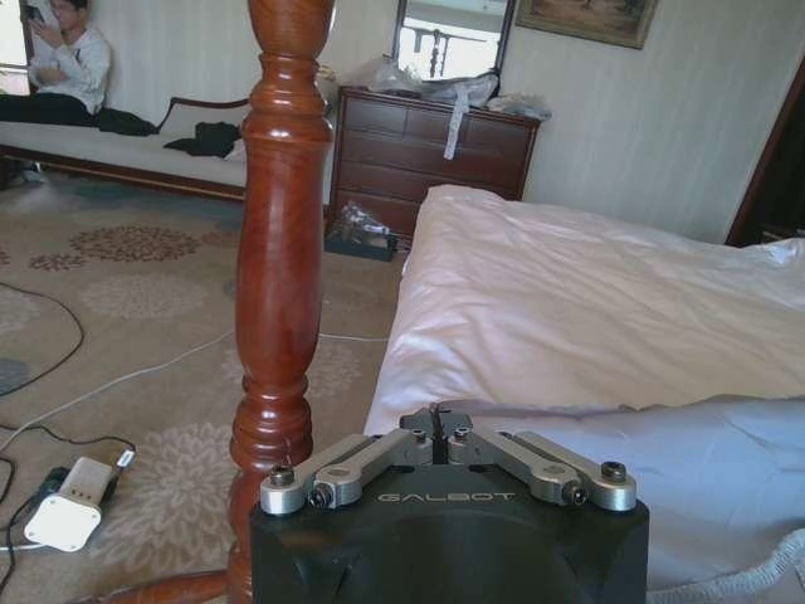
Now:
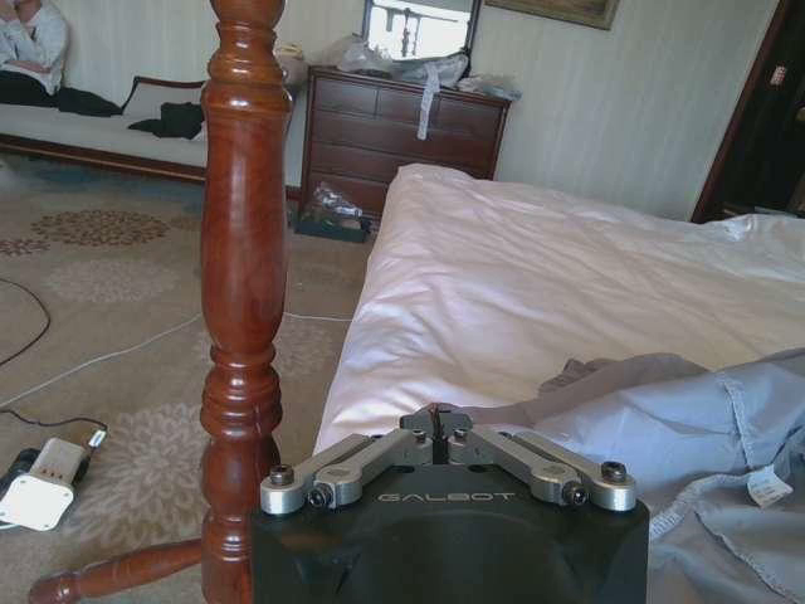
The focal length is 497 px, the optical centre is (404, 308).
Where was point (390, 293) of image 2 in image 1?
[426, 325]
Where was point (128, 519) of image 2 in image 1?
[154, 542]
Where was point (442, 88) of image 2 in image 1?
[471, 108]
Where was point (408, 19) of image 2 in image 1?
[437, 39]
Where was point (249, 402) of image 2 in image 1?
[280, 434]
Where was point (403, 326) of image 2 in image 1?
[440, 362]
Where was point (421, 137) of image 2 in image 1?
[449, 157]
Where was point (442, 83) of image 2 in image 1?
[471, 103]
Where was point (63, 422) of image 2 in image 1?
[93, 440]
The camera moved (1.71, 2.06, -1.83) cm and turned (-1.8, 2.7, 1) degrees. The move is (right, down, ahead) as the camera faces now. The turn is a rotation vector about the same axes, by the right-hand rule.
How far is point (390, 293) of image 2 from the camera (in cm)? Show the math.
Same point in image 1: (426, 325)
Lens distortion: small
Corrected for the turn = (426, 325) rotated by (1.8, -2.7, -1) degrees = (403, 309)
Disparity in y = 309 - 293 = 16 px
Pixels from centre = 309 - 308 = 1 px
Depth = (focal length × move down - pixels from centre × move ahead) / disparity = (497 × 2.06 - 1 × (-1.83)) / 16 = (1023.82 - (-1.83)) / 16 = 1025.65 / 16 = 64.1 cm
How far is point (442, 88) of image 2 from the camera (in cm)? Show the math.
Same point in image 1: (471, 108)
Lens distortion: small
Corrected for the turn = (471, 108) rotated by (1.8, -2.7, -1) degrees = (444, 90)
Disparity in x = 444 - 442 = 2 px, too small to triangulate
Depth by eye ≈ 283.2 cm
